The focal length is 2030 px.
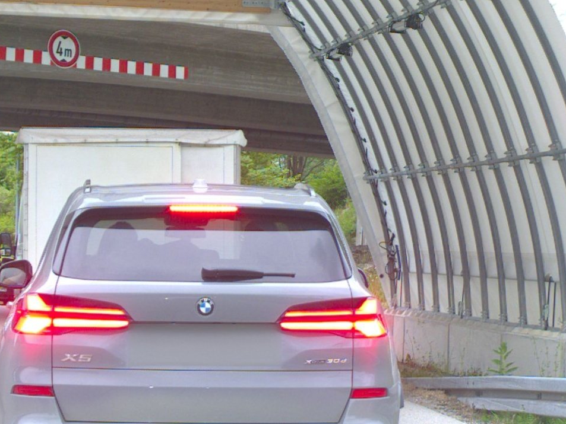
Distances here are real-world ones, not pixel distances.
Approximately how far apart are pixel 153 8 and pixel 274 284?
17.6 m

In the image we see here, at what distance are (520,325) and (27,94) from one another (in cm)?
2466

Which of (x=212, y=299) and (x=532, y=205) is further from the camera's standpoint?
(x=532, y=205)

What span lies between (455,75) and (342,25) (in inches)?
133

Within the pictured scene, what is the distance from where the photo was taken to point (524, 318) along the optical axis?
22489mm

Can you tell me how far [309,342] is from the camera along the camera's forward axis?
30.3ft

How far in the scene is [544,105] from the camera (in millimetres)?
20271

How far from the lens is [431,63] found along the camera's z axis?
23.6 meters

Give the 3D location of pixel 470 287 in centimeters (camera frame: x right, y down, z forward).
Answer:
(227, 91, 2467)

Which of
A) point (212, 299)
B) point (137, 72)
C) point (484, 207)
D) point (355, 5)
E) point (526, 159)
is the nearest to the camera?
point (212, 299)

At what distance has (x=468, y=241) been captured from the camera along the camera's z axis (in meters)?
24.5

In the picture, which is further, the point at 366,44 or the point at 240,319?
the point at 366,44

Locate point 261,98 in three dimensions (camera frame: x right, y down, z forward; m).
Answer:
(-0.54, -2.72, 49.30)

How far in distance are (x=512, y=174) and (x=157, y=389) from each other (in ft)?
43.6

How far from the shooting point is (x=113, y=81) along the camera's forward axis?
40.3 metres

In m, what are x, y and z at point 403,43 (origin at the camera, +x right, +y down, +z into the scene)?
(1.42, -1.97, 23.92)

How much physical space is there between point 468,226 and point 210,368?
605 inches

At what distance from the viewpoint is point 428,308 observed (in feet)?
88.3

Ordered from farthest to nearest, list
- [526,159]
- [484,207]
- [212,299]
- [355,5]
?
[355,5], [484,207], [526,159], [212,299]

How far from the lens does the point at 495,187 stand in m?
22.8

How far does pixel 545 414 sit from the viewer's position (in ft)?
53.8

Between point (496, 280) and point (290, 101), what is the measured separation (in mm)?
26421
